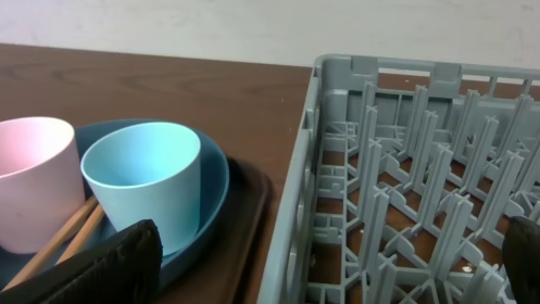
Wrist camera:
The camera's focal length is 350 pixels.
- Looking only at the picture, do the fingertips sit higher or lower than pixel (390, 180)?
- The fingertips are lower in the picture.
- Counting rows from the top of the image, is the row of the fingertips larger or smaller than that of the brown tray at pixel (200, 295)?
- The row number is smaller for the fingertips.
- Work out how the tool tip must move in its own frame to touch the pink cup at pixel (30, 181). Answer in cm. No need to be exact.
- In the tool frame, the offset from the fingertips to the pink cup at pixel (30, 181) is 19 cm left, 6 cm down and 12 cm forward.
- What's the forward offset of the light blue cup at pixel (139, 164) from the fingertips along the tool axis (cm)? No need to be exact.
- I'd say 17 cm.
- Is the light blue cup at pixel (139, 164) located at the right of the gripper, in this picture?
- No
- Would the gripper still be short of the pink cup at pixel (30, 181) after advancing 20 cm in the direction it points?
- No
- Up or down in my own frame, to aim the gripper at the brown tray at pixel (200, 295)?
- For pointing at the brown tray at pixel (200, 295), the required vertical shift in the gripper frame is down.
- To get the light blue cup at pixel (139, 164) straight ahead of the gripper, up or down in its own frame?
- To aim directly at the light blue cup at pixel (139, 164), the end effector must shift, in its own frame, down.
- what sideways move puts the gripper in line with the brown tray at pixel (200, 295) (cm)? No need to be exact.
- Roughly 9 cm left for the brown tray at pixel (200, 295).
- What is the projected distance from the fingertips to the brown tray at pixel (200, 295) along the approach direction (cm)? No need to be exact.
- The brown tray at pixel (200, 295): 10 cm.
